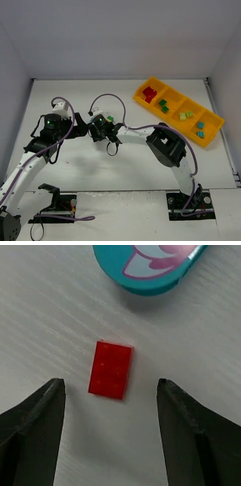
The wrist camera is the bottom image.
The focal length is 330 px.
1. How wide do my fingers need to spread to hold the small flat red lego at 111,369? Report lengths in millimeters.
17 mm
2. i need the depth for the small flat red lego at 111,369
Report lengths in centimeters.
14.7 cm
